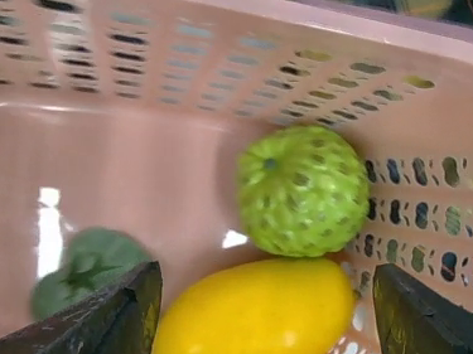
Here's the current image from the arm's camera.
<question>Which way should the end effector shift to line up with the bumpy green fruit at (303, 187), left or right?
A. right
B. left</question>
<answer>A.</answer>
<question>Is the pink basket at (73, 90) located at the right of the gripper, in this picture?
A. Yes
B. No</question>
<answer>B.</answer>
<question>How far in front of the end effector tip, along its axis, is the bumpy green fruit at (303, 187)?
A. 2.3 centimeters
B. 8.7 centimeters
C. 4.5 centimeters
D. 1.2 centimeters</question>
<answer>B.</answer>
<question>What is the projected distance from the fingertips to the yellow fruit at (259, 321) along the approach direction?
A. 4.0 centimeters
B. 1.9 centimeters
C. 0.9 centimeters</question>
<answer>A.</answer>
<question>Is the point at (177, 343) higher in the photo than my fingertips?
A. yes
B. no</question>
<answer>B.</answer>
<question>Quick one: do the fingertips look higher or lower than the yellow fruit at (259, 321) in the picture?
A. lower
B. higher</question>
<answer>B.</answer>
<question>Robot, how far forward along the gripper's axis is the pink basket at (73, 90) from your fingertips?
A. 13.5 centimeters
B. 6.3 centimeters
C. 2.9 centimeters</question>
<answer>A.</answer>
